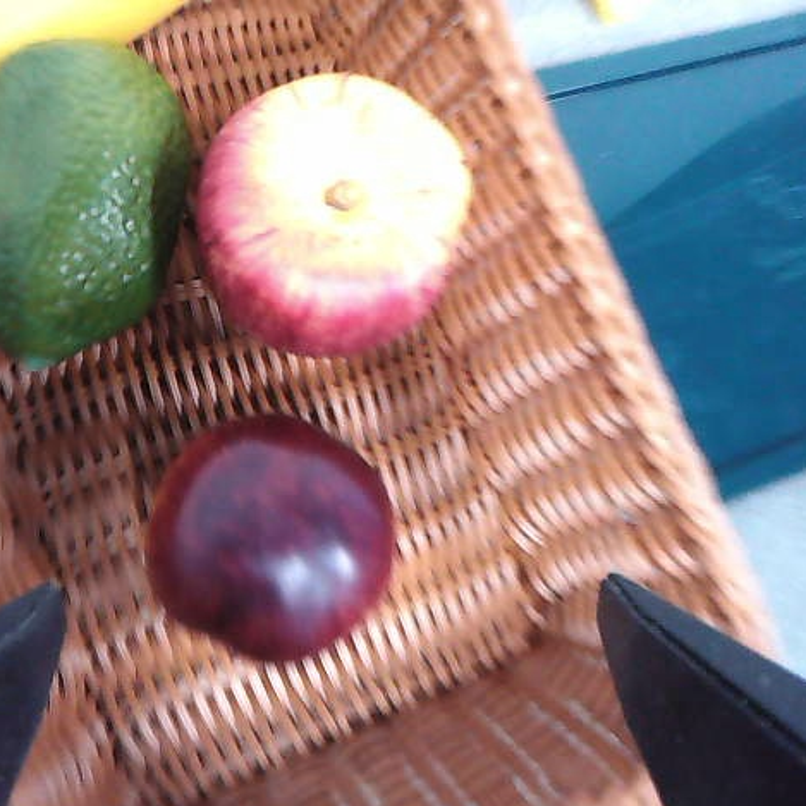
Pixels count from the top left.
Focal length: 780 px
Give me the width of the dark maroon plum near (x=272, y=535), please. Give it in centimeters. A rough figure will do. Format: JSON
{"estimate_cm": 6}
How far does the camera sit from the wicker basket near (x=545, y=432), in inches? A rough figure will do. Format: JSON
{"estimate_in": 9}
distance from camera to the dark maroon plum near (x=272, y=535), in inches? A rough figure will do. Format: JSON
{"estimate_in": 7}
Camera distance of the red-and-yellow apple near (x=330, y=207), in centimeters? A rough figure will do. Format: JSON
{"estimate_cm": 18}
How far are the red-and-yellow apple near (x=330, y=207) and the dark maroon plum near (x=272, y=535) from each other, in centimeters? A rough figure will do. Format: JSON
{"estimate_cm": 8}
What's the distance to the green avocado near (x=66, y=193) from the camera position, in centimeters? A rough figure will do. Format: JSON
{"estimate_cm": 19}
